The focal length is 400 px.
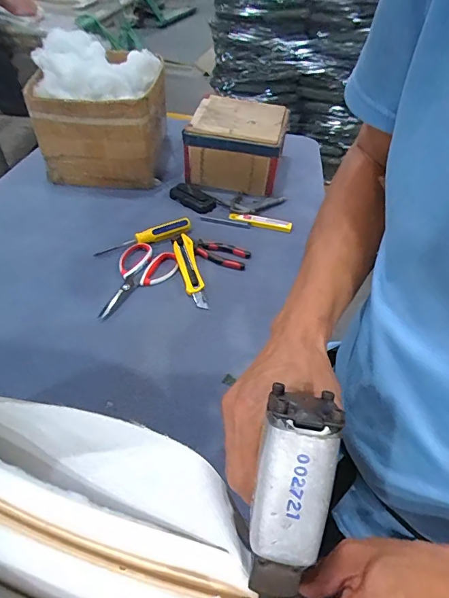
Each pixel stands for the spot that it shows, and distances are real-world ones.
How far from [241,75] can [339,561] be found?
211.7cm

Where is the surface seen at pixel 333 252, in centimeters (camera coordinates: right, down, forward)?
(9.5, -4.1, 34.8)

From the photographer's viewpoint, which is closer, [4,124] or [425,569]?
[425,569]

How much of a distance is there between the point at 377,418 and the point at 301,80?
1971 mm

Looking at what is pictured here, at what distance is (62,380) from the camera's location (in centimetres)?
56.9

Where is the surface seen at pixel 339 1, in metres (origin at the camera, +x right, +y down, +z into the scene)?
(0.521, -1.355, 1.797)

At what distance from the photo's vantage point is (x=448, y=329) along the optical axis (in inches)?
10.21

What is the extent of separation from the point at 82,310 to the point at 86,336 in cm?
5.5

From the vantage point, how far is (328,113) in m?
2.085

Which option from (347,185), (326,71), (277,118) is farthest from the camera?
(326,71)

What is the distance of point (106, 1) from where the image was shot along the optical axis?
2.069m

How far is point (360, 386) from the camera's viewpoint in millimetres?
343

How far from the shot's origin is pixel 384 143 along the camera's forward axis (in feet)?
1.131

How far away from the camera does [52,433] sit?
1.019ft

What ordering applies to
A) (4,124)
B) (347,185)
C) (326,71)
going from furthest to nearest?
(326,71)
(4,124)
(347,185)

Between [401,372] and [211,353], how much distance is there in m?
0.359

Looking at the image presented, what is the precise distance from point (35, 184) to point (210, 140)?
1.412ft

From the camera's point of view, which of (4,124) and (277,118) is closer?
(277,118)

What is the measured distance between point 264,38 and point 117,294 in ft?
5.332

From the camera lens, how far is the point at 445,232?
0.238 m

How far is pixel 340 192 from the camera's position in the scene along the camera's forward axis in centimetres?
36.8

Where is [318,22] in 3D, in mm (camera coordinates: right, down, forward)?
(429, -1269, 1815)
